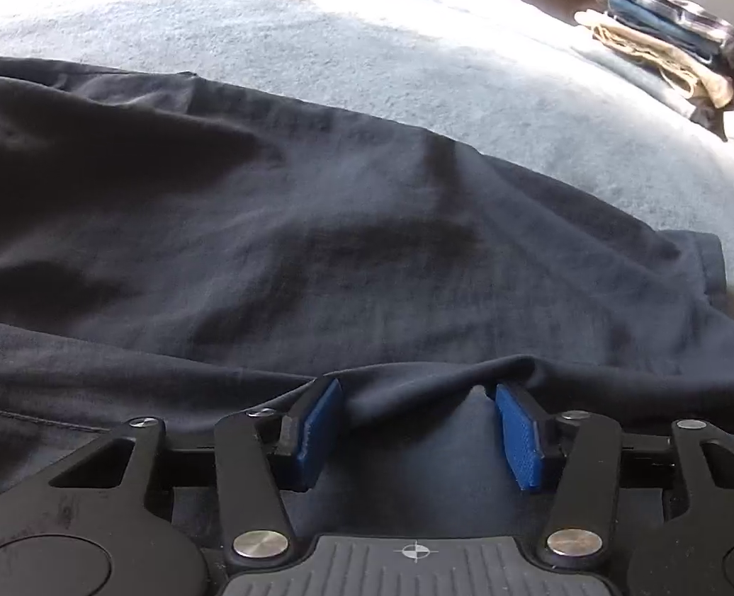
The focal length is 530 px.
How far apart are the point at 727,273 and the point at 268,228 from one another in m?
0.306

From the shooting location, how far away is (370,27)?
18.36 inches

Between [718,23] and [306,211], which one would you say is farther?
[718,23]

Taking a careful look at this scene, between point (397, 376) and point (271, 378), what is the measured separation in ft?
0.131

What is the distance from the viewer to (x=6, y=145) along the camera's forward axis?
17.4 cm

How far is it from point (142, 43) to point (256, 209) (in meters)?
0.228

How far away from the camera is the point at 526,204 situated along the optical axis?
10.10 inches

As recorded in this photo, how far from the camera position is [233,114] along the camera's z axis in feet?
0.817

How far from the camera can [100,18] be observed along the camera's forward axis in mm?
364

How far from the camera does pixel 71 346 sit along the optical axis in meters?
0.145

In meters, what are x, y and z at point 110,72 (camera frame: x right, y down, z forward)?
(-0.144, -0.120, 0.248)

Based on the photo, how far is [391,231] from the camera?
0.221 m

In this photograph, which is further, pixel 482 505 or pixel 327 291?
pixel 327 291

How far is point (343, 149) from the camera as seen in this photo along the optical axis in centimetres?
25.4

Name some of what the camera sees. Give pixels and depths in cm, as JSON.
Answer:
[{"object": "bed", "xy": [344, 35], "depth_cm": 43.0}]

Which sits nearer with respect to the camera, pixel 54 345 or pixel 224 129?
pixel 54 345

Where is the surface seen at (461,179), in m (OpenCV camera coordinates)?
(0.047, -0.060, 0.259)

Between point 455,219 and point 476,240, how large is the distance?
1.3 centimetres
